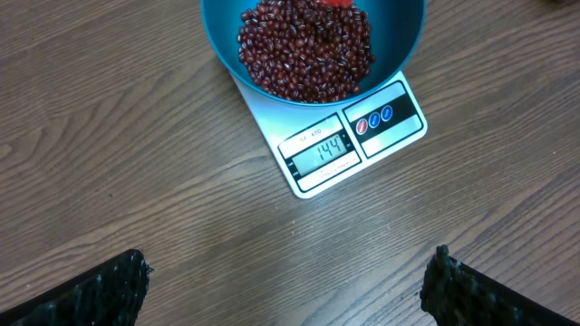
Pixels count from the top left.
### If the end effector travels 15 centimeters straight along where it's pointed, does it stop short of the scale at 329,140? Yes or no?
yes

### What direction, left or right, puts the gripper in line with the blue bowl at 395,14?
right

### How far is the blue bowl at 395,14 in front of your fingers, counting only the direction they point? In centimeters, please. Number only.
21.5

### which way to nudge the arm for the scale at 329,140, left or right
right

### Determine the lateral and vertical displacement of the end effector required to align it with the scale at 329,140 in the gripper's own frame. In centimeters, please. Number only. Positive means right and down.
(3.8, 3.6)

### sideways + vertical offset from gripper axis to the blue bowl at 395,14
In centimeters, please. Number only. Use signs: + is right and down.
(9.1, -7.7)

